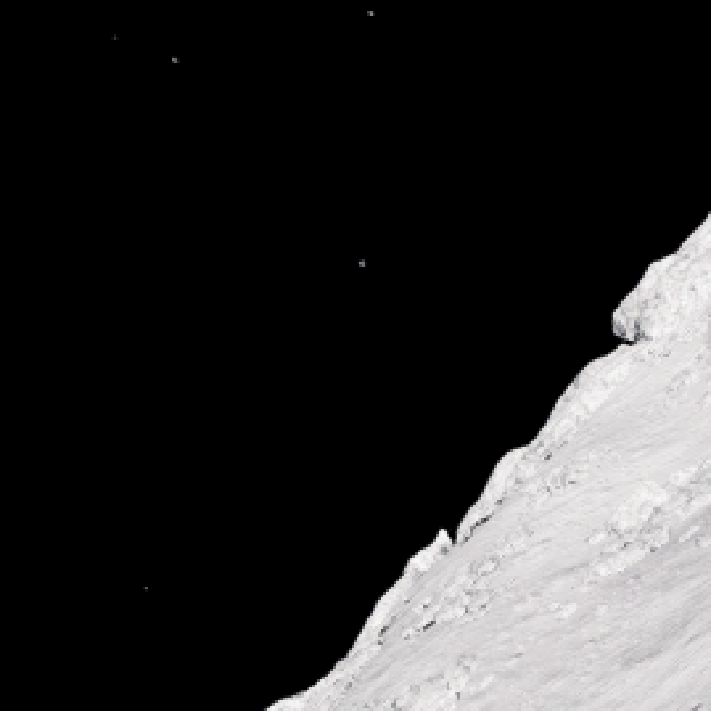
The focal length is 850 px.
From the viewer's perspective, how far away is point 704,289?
6630 centimetres

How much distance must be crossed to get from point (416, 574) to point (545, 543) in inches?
827

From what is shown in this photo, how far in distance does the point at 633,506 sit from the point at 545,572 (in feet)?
15.4

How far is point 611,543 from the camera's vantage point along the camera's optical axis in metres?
33.0

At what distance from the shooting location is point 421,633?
39.5 meters

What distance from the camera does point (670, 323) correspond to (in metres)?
66.8

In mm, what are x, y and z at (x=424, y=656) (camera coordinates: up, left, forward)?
(-13177, -3147, 36280)

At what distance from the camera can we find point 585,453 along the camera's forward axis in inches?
2013

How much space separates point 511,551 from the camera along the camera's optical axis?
41.9 metres

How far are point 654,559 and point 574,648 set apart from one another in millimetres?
4855

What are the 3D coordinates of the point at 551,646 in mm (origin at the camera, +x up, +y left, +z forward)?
(-10009, -6820, 28271)

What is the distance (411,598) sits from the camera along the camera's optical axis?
1928 inches

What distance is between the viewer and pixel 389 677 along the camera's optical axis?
122 feet

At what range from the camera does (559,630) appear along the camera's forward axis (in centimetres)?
2905

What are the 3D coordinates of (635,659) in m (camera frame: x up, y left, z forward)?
(-8.82, -8.19, 23.65)

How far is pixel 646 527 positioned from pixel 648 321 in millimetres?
41016
